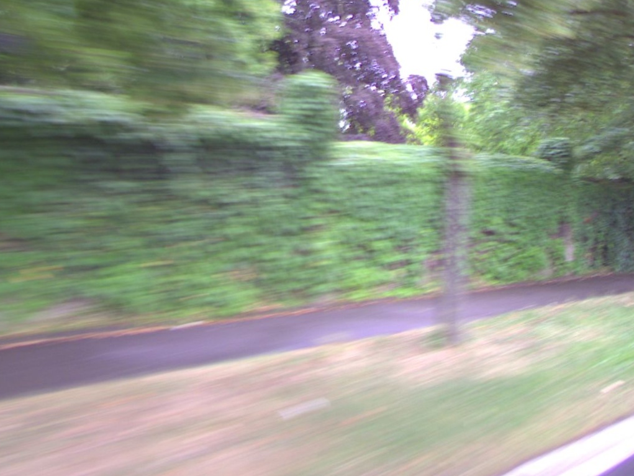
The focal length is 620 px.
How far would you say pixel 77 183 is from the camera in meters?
6.81

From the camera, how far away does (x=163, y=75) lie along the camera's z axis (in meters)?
5.25

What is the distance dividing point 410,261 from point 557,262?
235 inches

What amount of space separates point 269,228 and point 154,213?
1898mm

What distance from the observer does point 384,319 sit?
8.47 metres

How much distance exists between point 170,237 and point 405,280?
521 cm

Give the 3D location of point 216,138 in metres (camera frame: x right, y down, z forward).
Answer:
(-1.32, -1.25, 7.95)

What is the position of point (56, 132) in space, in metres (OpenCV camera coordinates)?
(-2.86, -1.11, 6.55)

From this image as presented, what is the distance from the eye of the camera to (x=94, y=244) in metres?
6.85

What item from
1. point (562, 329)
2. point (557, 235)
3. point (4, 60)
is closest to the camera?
point (4, 60)

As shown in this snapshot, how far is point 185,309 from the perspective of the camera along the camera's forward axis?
762 cm

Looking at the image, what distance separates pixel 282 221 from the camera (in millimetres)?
8922

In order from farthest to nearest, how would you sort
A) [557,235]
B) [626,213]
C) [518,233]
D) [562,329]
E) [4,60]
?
[626,213]
[557,235]
[518,233]
[562,329]
[4,60]

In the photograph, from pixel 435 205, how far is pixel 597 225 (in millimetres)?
7648

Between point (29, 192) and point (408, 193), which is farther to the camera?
point (408, 193)

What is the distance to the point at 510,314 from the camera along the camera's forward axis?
9065mm

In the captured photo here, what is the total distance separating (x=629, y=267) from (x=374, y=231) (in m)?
10.9

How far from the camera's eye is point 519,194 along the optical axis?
13700 millimetres

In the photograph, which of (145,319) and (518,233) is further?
(518,233)

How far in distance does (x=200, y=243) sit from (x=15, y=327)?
2478mm

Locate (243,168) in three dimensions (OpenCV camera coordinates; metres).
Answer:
(-1.03, -0.93, 8.54)

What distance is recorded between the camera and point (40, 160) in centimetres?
643
